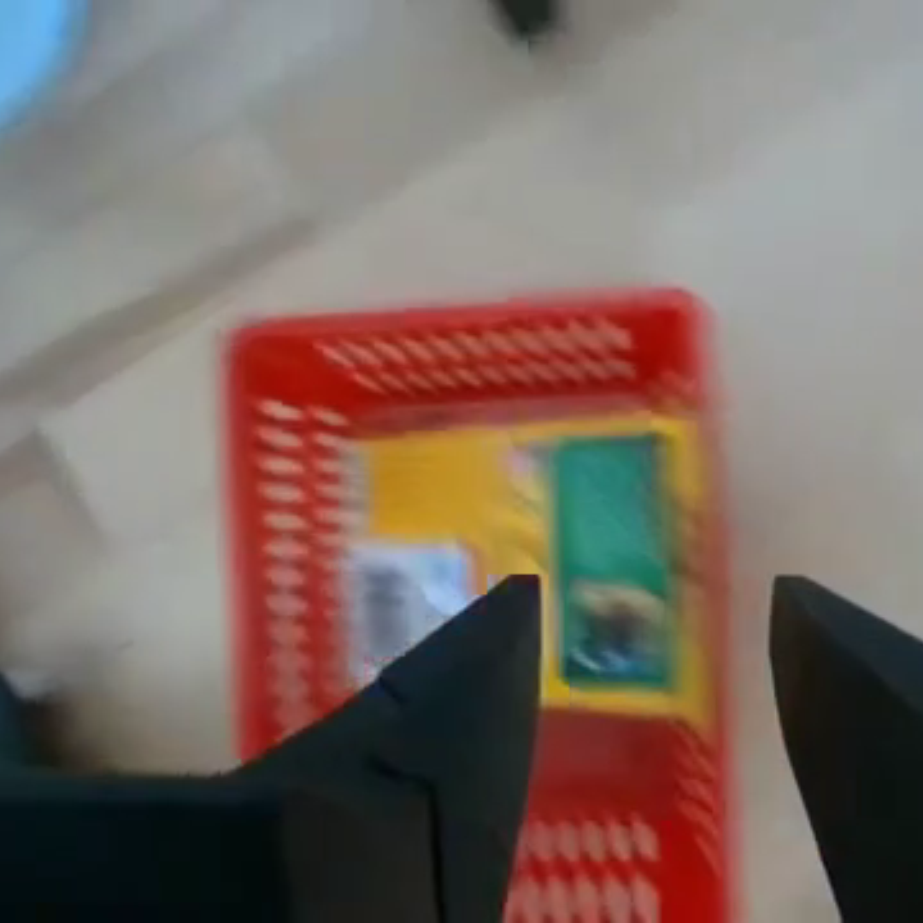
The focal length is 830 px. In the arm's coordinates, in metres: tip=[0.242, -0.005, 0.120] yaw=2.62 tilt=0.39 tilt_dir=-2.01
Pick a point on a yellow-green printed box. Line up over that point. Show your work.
Yellow-green printed box: pixel (516, 555)
Going straight down, the gripper lands at: (635, 567)
Offset right in the image ~ -0.030 m
Offset up in the image ~ 0.002 m
Image right, in the arm's axes = (cos(yaw), sin(yaw)) = (cos(2.62), sin(2.62)) = (-0.867, 0.498)
Image up, in the arm's axes = (-sin(yaw), cos(yaw)) = (-0.498, -0.867)
Move = offset right * image right + offset up * image up = -0.030 * (-0.867, 0.498) + 0.002 * (-0.498, -0.867) = (0.025, -0.017) m
Goal = tip + move = (0.242, -0.005) + (0.025, -0.017) = (0.267, -0.022) m
Length of the move = sqrt(0.025**2 + (-0.017)**2) = 0.030 m
Lined up before the move (within 0.02 m)? 0.030 >= 0.02, so no
